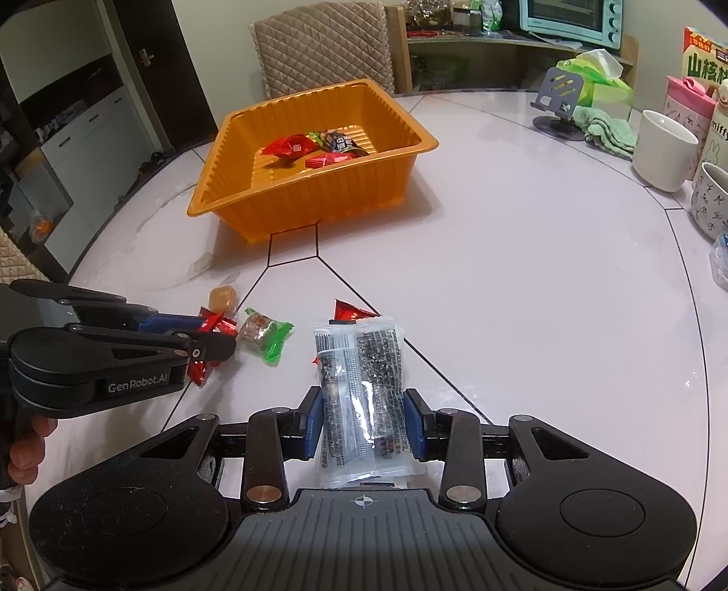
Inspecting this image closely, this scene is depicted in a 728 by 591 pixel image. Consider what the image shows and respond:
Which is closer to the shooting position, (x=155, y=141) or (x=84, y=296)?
(x=84, y=296)

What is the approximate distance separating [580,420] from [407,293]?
0.494ft

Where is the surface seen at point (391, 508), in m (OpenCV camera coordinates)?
(0.005, 0.035, 0.054)

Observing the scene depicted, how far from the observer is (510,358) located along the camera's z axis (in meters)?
0.20

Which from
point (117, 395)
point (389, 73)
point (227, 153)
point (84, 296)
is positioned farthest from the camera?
point (389, 73)

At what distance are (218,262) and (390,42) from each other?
3.251 feet

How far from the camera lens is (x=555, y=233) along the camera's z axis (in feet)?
0.87

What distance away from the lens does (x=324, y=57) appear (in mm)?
868

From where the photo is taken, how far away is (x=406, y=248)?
0.908 feet

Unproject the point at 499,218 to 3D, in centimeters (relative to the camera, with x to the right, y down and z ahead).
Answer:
(12.4, -8.7, 28.4)

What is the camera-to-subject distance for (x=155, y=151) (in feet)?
8.06

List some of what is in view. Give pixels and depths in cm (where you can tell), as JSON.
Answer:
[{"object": "clear sesame-snack packet", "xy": [360, 387]}, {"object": "quilted chair", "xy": [319, 48], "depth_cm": 84.2}]

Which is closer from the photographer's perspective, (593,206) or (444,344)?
(444,344)

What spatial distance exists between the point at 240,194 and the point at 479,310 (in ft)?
0.66

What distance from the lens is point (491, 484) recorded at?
157 millimetres

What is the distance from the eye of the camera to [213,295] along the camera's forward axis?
0.849ft

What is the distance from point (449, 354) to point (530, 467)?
0.502 feet

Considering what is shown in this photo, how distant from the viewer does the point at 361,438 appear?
13.1 centimetres
